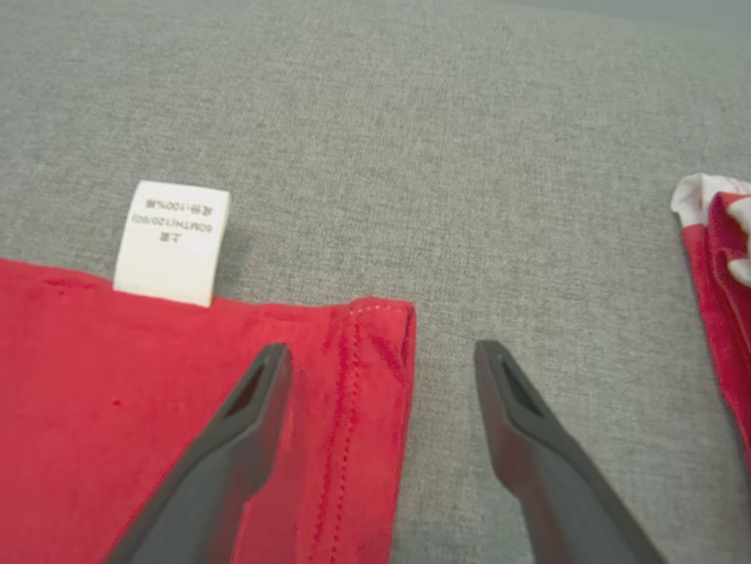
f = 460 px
Tell me how wide the care label at (x=171, y=242) is.
=> 27 millimetres
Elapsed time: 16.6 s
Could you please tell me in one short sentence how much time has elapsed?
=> The elapsed time is 16.6 seconds.
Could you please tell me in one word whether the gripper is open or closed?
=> Open
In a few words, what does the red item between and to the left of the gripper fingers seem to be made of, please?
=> Woven fabric, possibly cotton
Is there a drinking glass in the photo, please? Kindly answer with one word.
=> No
